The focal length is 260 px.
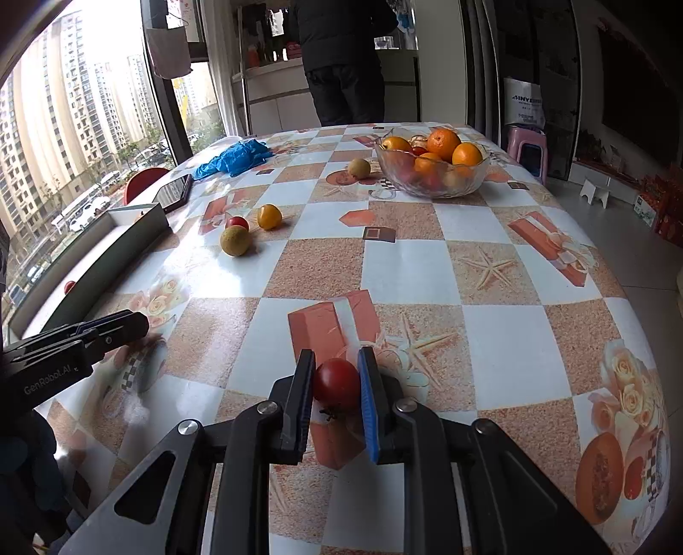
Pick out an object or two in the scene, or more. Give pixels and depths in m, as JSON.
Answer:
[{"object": "red tomato", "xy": [336, 384], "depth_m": 0.099}]

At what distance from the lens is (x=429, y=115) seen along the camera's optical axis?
1.18 m

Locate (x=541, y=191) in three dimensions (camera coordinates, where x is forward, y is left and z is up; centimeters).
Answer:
(23.0, -25.2, 12.3)

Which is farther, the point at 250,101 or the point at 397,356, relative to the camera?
the point at 250,101

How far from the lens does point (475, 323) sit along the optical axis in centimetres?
13.4

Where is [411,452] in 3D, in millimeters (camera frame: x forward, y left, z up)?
(58, -20, -43)

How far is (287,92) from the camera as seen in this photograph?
123.1cm

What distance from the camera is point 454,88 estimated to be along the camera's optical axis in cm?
99.5

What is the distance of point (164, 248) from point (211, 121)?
67.72 inches

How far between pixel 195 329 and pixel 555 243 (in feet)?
0.96

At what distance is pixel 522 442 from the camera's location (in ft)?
0.27

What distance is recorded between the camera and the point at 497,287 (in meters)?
0.15

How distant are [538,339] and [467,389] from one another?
0.06 meters

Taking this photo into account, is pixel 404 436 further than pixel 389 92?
No

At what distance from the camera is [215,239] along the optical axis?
0.23 metres

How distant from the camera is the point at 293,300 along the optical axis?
16.4cm

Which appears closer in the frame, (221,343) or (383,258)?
(221,343)

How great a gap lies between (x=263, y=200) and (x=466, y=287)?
0.23 meters
